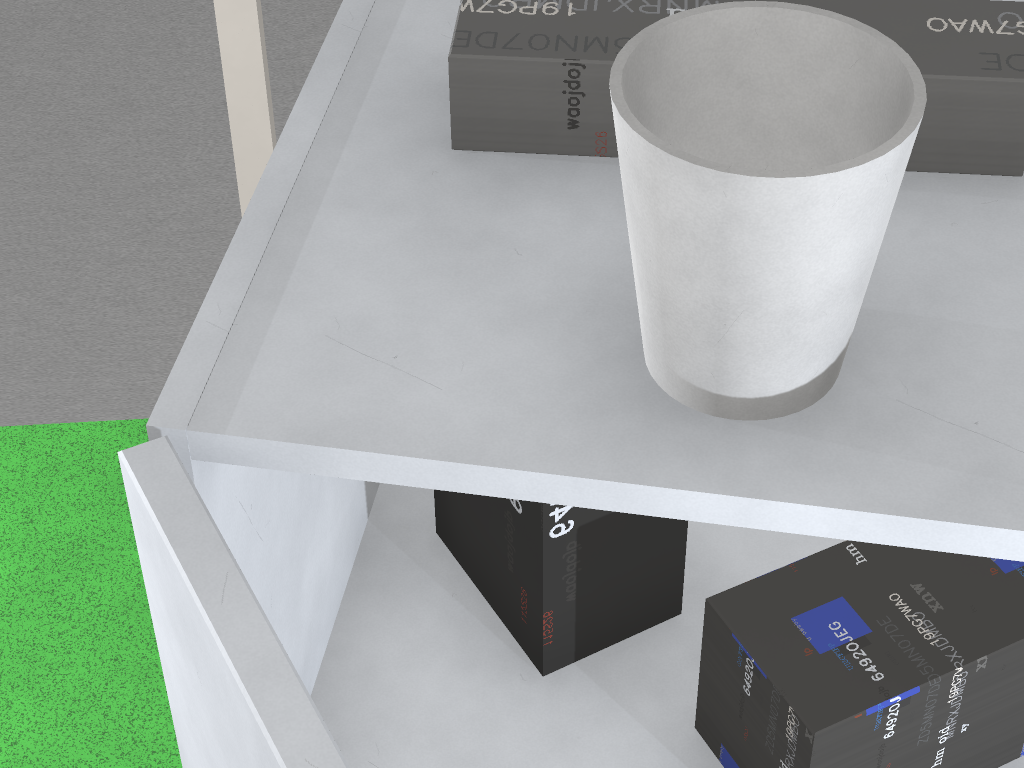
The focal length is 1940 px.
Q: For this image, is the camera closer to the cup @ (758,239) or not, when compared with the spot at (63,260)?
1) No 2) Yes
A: 2
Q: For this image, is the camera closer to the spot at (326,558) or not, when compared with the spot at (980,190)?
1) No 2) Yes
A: 1
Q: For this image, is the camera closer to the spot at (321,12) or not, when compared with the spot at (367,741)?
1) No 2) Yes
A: 1
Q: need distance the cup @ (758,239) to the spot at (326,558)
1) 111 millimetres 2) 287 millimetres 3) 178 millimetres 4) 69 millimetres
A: 2
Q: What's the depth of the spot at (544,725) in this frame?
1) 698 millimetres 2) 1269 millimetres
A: 1
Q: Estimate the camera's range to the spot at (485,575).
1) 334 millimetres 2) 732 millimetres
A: 2
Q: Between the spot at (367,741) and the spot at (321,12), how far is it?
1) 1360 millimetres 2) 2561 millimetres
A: 2
